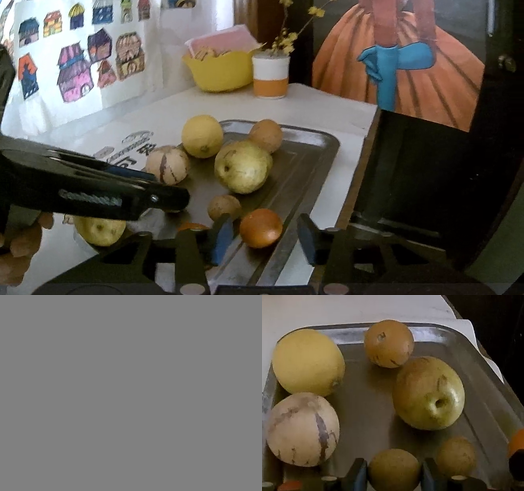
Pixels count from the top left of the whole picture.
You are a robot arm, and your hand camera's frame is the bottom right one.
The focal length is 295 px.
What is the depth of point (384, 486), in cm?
13.9
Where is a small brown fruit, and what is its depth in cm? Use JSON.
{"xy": [455, 456], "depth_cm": 17.9}
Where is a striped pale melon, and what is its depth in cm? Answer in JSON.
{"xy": [303, 429], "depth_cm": 16.3}
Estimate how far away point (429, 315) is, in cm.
40.9
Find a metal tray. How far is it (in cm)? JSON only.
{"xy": [487, 373], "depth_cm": 26.8}
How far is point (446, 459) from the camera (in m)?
0.18
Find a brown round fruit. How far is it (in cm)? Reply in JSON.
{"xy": [388, 343], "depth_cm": 26.3}
